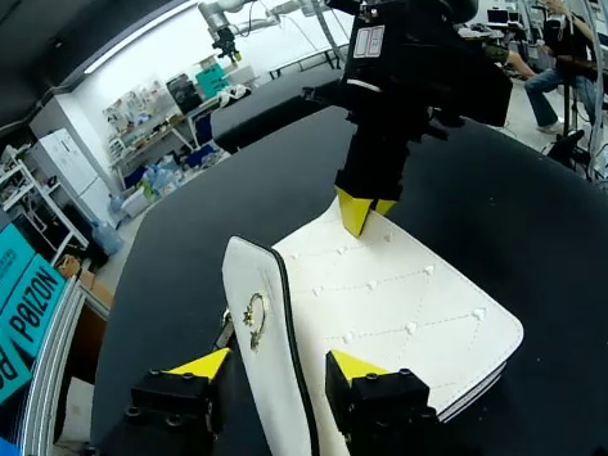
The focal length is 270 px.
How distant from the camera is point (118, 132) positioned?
147.22 inches

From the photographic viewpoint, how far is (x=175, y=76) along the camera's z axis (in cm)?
367.2

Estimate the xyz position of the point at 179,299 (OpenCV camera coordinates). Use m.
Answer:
(-0.164, 0.093, 0.323)

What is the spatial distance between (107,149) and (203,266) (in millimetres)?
4877

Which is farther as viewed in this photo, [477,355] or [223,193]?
[223,193]

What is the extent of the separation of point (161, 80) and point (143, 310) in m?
4.723

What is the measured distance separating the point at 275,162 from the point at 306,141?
8.5 cm

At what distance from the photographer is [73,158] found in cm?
285.2

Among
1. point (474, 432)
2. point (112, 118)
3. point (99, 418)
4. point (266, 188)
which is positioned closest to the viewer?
point (474, 432)

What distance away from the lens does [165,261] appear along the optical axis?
0.419 meters

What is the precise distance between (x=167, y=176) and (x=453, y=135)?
11.825 feet

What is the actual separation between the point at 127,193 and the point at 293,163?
412.2cm

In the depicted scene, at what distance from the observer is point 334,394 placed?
3.65 inches

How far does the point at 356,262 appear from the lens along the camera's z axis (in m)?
0.205

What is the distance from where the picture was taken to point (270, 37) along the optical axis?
361.0 centimetres

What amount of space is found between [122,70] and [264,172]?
480.7cm

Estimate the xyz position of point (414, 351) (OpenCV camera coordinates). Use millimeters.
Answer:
(66, 70, 138)

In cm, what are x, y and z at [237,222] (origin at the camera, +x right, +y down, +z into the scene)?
(-10.3, -0.9, 41.4)

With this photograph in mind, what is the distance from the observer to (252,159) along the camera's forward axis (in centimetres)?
61.1

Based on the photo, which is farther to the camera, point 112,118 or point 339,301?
point 112,118

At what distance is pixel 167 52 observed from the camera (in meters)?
3.438

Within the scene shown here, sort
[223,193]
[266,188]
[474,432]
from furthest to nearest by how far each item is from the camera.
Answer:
1. [223,193]
2. [266,188]
3. [474,432]

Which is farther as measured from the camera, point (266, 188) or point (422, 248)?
point (266, 188)
